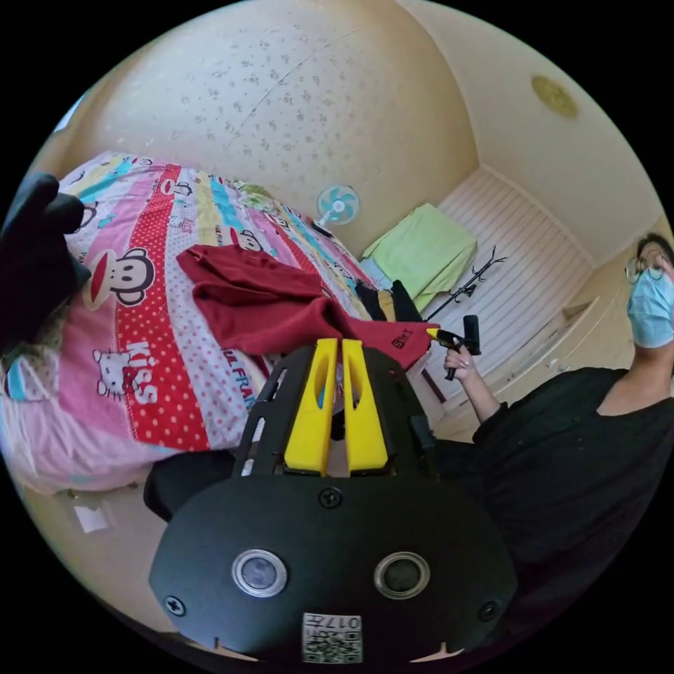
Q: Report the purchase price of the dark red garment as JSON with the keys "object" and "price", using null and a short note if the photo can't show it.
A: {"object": "dark red garment", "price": null, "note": "The price can't be told from the photo."}
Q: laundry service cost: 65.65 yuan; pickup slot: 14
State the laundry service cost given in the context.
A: The laundry service cost is 65.65 yuan.
Q: distance the red shirt at <260, 294> and the small fan at <338, 205>
A: 1.34 m.
Q: In this picture, how far from the camera is the surface at <201, 386>?
A: 0.23 m.
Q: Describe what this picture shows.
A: A fisheye view from a gripper with yellow fingers shows a bedroom where a dark red garment lies on a bed with colourful cartoon bedding, while a person in a black top and a blue face mask stands to the right.
Q: Camera-to-small fan at <338, 205> range?
A: 1.31 m.
Q: Depth estimate for the red shirt at <260, 294>, please.
A: 0.39 m.
